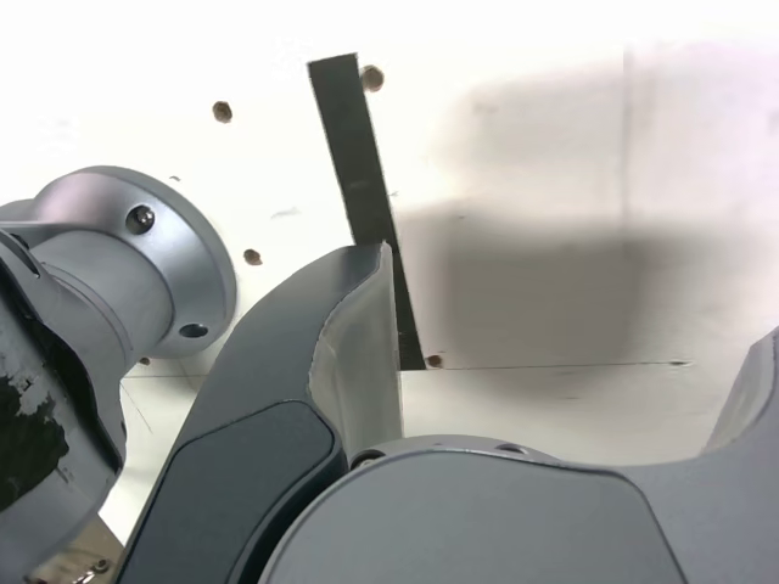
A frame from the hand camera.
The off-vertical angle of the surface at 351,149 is 90°.
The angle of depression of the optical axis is 57°.
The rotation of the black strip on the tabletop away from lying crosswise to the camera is 77°.
